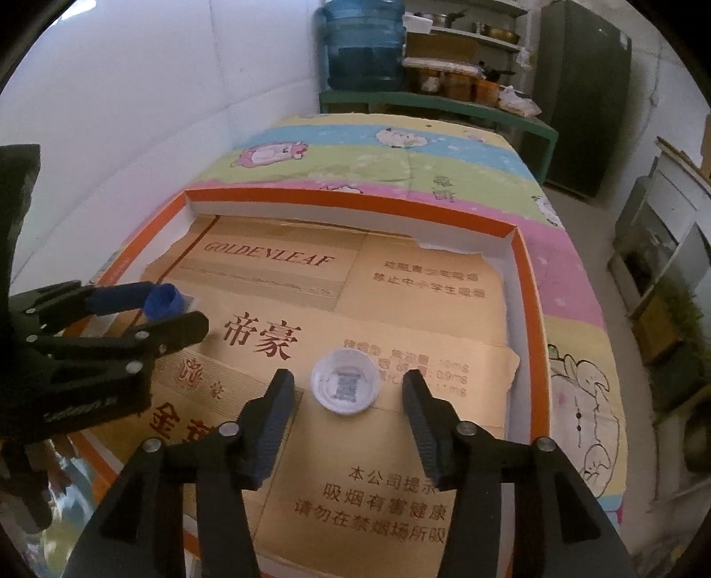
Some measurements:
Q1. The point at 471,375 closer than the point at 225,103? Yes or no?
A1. yes

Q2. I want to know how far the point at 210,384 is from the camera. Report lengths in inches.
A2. ~5.1in

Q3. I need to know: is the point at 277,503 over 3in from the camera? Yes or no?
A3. yes

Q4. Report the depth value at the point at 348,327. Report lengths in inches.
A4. ~5.9in

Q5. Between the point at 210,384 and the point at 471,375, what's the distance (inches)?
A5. ~5.5in

